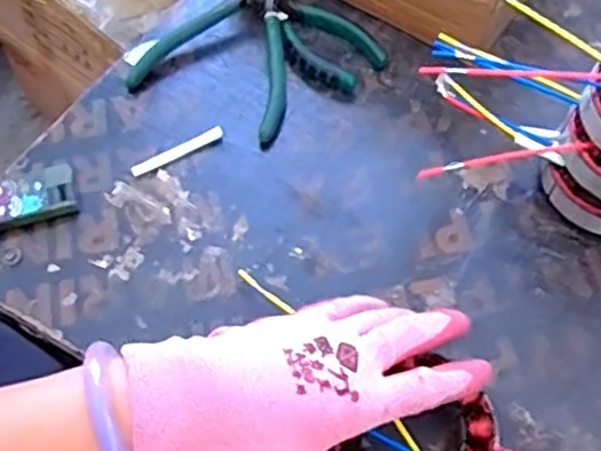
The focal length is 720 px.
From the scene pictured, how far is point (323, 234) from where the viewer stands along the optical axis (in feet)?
1.528

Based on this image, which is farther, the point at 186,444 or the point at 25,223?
the point at 25,223

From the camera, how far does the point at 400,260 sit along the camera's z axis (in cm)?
45.5

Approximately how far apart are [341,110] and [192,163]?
11.3 centimetres

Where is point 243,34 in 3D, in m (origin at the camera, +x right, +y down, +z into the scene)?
(-0.044, -0.146, 0.552)

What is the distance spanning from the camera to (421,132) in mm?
506

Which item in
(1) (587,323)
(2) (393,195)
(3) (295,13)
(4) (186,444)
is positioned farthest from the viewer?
(3) (295,13)

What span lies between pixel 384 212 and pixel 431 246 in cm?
3.9

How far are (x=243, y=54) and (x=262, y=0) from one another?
0.042 meters

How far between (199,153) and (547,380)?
0.267 meters

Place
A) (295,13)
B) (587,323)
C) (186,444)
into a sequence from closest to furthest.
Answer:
(186,444), (587,323), (295,13)

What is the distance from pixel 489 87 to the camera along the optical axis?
0.528 m

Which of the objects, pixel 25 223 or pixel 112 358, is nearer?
pixel 112 358

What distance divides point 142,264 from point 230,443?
17.5 centimetres

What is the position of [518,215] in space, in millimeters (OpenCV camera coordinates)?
(143, -6, 471)

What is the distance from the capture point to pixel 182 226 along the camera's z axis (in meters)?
0.467

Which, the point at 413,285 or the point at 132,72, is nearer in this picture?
the point at 413,285

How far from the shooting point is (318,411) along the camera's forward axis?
32.2 cm

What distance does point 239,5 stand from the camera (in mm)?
539

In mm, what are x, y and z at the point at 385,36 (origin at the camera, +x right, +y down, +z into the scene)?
(65, -144, 547)

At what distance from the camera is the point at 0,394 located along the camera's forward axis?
0.327 m

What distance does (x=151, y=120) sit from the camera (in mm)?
508

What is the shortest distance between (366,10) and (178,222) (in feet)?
0.743
